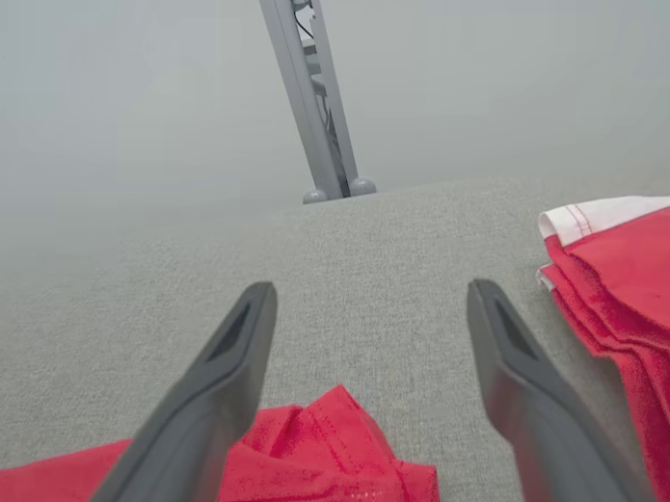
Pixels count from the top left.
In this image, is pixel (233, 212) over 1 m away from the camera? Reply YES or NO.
NO
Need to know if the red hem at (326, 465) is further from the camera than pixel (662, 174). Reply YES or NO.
NO
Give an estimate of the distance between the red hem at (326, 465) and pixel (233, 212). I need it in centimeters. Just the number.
62.9
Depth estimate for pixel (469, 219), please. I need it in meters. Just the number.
0.334
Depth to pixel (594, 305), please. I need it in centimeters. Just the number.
19.3
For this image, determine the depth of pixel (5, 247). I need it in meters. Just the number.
0.843
